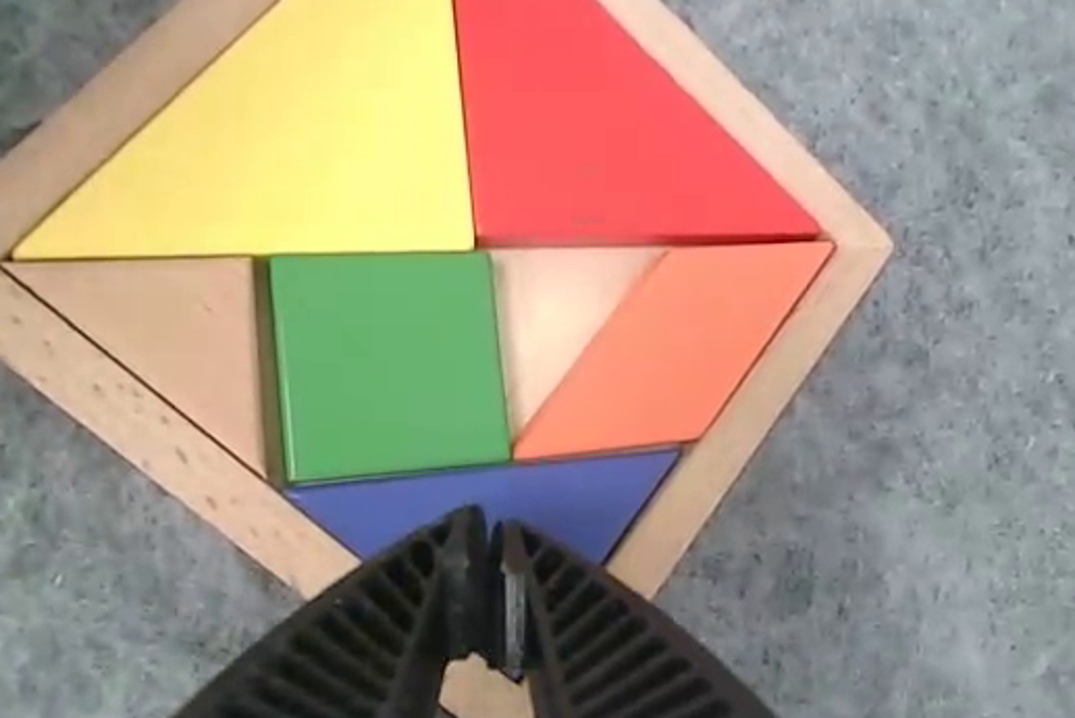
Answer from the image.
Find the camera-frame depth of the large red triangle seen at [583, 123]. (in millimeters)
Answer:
Estimated at 168 millimeters.
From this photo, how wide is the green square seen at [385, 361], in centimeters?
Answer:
Looks like 3.6 centimeters.
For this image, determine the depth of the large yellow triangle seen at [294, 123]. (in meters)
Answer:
Maybe 0.152 meters.
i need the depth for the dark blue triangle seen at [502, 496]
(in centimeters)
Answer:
15.6 centimeters from the camera.
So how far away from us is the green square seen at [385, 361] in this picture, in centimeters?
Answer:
About 15.1 centimeters from the camera.
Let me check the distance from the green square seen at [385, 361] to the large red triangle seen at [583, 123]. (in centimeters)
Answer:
Close to 5.6 centimeters.
